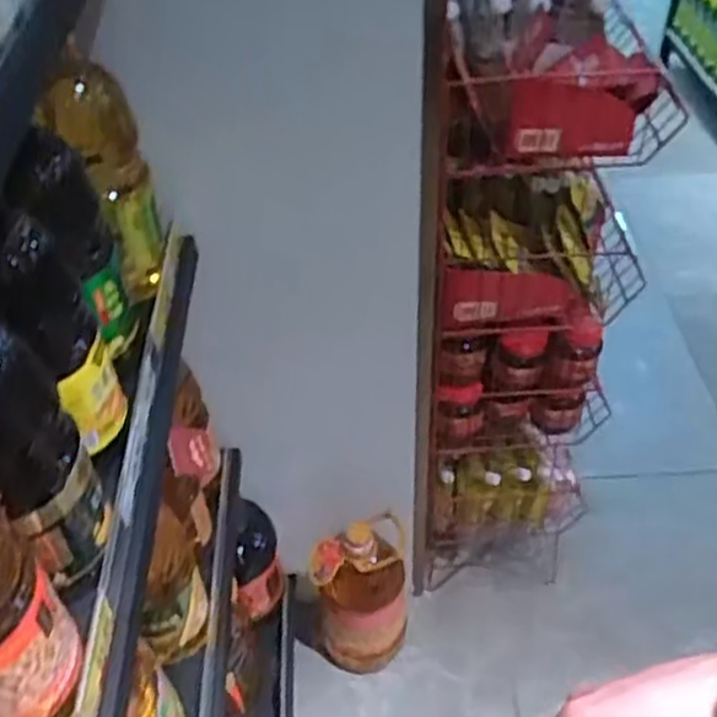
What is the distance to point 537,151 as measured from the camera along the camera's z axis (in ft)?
3.219

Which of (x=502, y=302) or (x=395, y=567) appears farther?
(x=395, y=567)

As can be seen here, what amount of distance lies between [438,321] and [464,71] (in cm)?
34.6

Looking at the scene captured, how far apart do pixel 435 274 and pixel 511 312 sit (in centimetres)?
12.3

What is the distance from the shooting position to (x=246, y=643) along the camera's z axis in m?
1.356

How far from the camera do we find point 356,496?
142.9 cm

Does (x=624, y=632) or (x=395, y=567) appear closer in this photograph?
(x=395, y=567)

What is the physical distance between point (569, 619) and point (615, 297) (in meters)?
0.714

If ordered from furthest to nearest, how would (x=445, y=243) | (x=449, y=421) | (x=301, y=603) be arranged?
(x=301, y=603)
(x=449, y=421)
(x=445, y=243)

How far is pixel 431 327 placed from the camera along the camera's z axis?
3.888 ft

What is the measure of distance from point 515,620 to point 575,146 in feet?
3.214

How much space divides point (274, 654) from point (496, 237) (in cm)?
78.1

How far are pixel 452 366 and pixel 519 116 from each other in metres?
0.416

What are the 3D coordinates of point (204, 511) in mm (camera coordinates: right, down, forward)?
(-203, 201, 1094)

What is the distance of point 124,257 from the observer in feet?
2.787

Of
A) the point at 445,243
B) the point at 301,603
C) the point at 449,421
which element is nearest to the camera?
the point at 445,243

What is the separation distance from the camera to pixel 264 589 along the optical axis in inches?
52.24

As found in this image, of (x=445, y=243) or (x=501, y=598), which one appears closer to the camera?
(x=445, y=243)

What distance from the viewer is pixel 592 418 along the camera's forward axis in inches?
52.78

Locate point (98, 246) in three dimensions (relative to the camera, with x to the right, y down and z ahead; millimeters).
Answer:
(-238, -103, 769)

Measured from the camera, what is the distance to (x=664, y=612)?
1574mm

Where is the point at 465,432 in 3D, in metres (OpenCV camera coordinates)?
(0.173, 0.120, 1.342)

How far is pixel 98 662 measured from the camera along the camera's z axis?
1.970 ft
